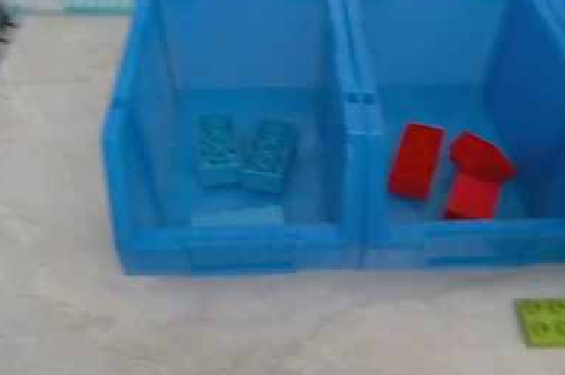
Query: Is the red lego @ (415, 163) narrower than a width of 2 in? True or false?
Result: True.
Query: Assuming the camera doesn't move, which way should the red lego @ (415, 163) be pushed sideways so it sits in the horizontal centre of the image?
Result: Left.
Query: As the camera sees it, how much left or right, up or down, and forward or back does the blue brick @ (270, 156) need to travel to get to the red lego @ (415, 163)?
Result: Right 4.4 in, then down 0.2 in, then back 0.1 in.
